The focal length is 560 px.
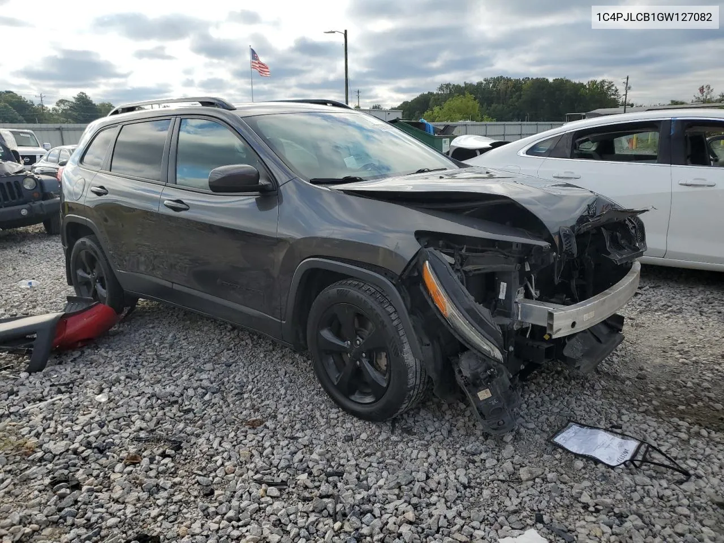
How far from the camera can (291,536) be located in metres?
2.36

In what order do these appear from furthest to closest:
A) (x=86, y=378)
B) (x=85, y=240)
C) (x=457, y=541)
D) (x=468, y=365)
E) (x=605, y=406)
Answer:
(x=85, y=240) > (x=86, y=378) > (x=605, y=406) > (x=468, y=365) > (x=457, y=541)

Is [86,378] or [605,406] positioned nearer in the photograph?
[605,406]

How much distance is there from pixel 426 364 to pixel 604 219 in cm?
125

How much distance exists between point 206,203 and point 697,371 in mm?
3434

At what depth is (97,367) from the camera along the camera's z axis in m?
4.05

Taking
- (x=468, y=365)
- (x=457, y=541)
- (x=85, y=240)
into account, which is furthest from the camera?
(x=85, y=240)

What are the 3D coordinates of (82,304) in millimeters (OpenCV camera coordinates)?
(-2313, 274, 4625)

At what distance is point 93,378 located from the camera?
3.87 metres

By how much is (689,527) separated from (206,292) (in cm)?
298

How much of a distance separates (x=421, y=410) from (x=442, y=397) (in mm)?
415

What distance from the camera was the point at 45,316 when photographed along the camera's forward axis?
4.25 metres

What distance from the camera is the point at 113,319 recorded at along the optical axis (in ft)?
15.1

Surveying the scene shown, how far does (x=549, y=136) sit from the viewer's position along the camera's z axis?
19.5 feet

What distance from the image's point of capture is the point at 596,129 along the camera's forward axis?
18.5ft

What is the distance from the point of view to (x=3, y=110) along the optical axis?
5284cm

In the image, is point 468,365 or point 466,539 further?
point 468,365

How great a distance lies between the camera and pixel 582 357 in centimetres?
315

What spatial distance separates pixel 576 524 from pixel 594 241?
5.36ft

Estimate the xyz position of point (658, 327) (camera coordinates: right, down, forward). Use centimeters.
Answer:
(239, 45, 450)

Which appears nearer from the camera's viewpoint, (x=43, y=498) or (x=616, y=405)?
(x=43, y=498)

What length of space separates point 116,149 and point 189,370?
78.3 inches

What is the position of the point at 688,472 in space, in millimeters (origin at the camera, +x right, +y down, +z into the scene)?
(1553, 954, 2654)
